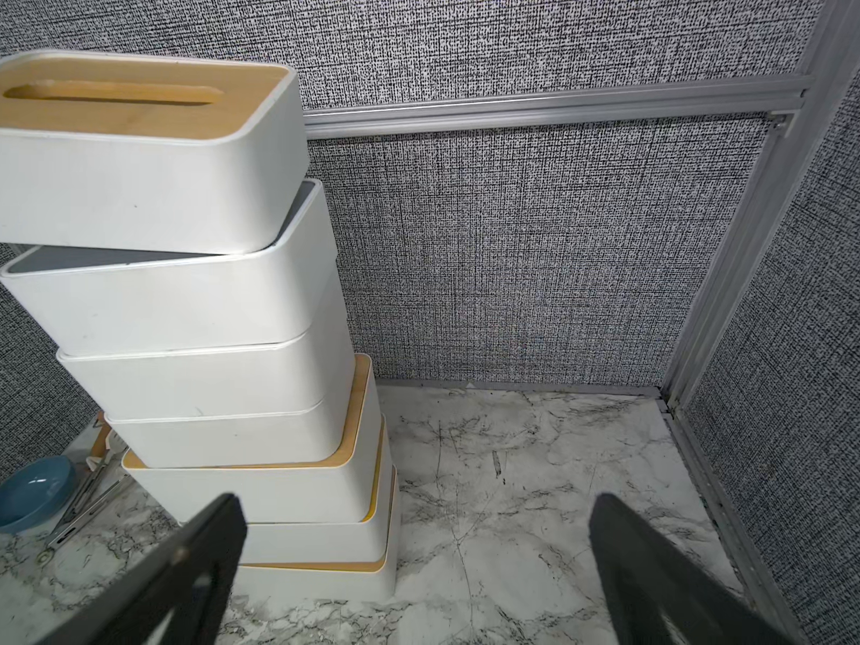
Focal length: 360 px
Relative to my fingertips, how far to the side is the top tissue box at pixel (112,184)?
left by 15.7 centimeters
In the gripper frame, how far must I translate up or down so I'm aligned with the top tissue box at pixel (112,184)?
up by 6.1 centimeters
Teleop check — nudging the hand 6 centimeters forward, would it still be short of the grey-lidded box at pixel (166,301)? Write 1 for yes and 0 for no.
1
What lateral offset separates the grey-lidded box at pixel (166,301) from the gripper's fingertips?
left by 15.6 centimeters
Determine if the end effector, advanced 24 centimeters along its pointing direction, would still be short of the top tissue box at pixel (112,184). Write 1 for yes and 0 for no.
0
